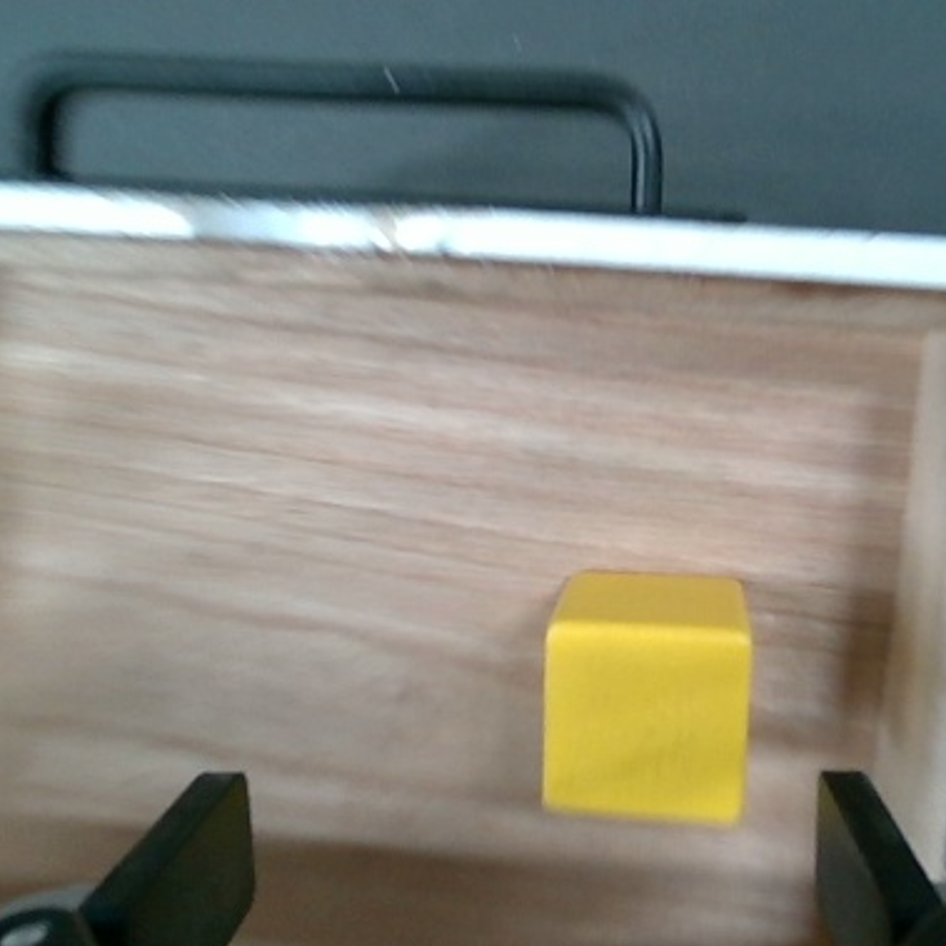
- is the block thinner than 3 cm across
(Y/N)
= N.
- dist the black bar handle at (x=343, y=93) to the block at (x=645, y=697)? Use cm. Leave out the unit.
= 16.0
